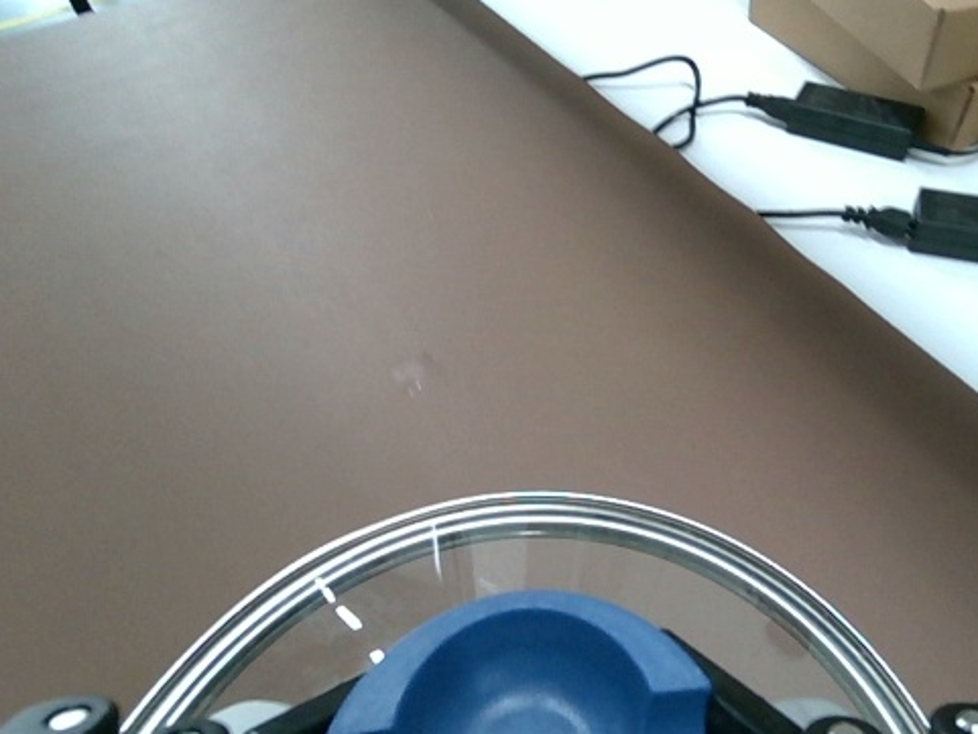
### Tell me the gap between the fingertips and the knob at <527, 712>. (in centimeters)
4.3

